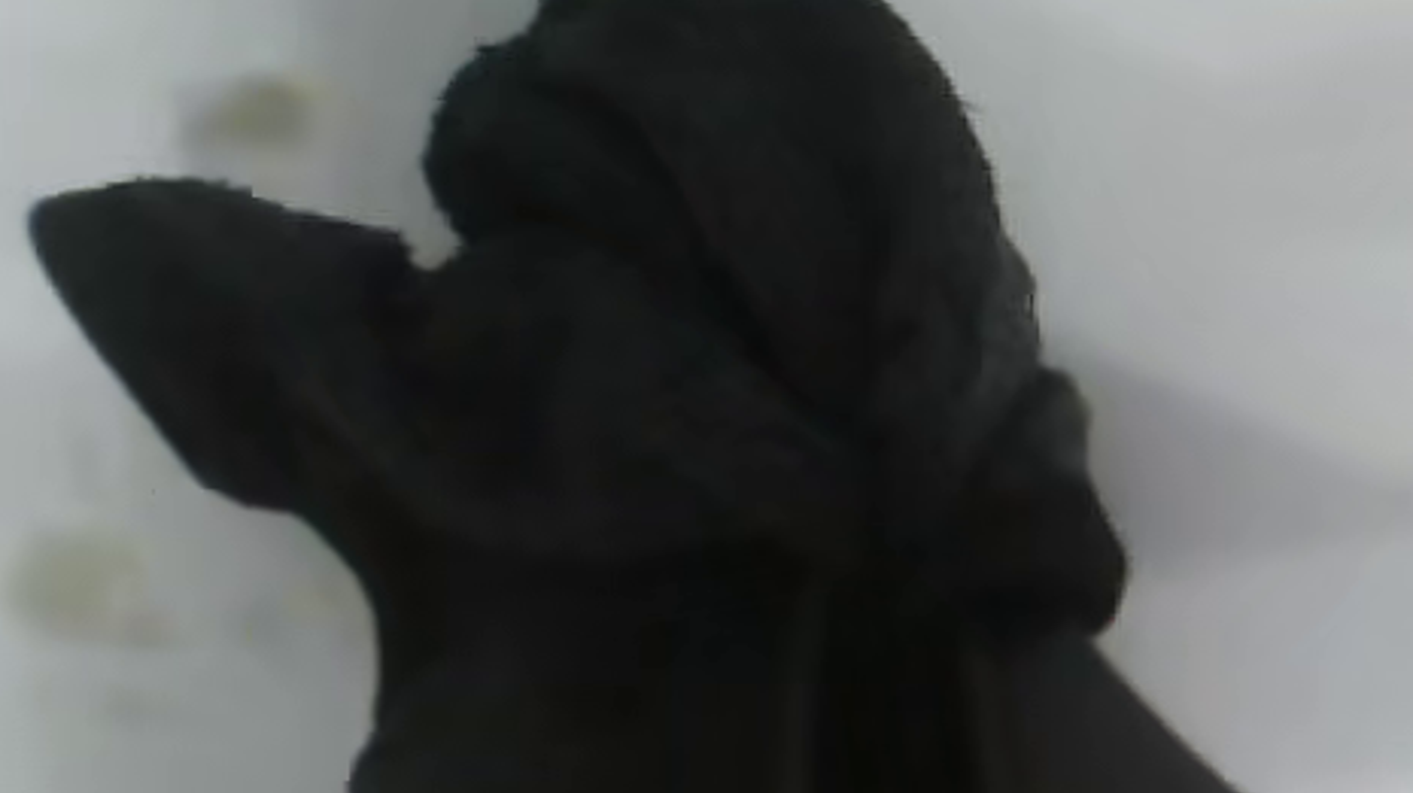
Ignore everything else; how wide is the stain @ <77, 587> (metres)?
0.013 metres
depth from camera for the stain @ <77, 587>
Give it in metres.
0.192 metres
